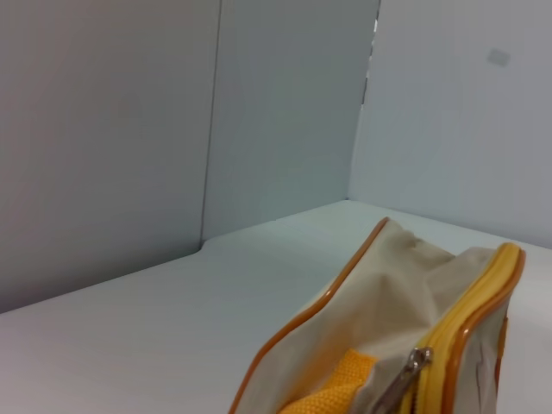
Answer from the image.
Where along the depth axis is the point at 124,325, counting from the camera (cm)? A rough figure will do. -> 40 cm.
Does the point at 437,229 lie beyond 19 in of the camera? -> Yes.
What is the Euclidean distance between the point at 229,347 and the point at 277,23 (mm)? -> 413 mm.
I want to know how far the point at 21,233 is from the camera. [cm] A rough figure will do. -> 41 cm.
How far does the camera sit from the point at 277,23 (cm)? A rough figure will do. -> 64 cm.
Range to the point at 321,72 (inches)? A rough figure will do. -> 30 in.
